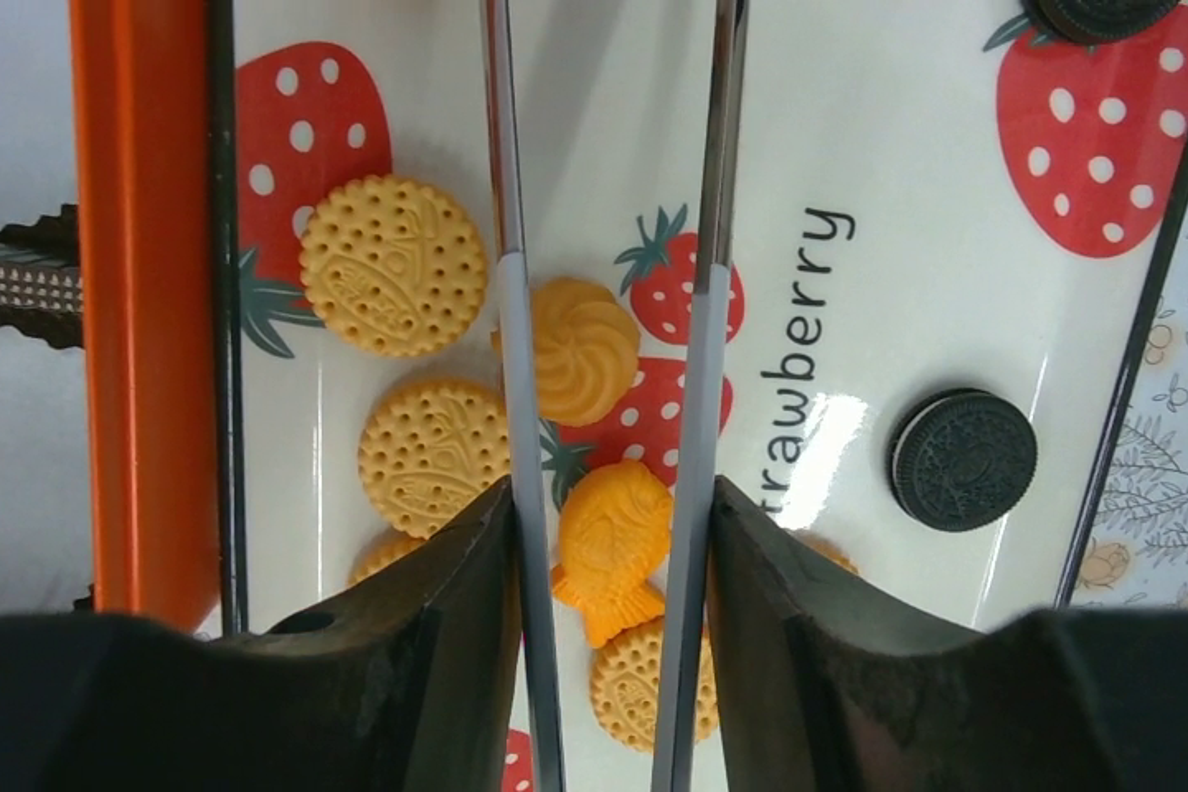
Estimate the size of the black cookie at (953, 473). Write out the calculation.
True span: about 4.5 cm
Opposite edges: (928, 525), (992, 397)
Apparent span = sqrt((992 - 928)^2 + (525 - 397)^2) = 143 px
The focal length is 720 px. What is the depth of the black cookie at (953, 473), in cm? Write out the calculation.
Depth = focal length * true span / apparent span = 720 * 4.5 / 143 = 22.7 cm
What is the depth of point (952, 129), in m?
0.205
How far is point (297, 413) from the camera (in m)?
0.200
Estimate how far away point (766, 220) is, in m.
0.206
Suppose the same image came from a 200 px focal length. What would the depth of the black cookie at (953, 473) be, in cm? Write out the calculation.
Depth = focal length * true span / apparent span = 200 * 4.5 / 143 = 6.3 cm
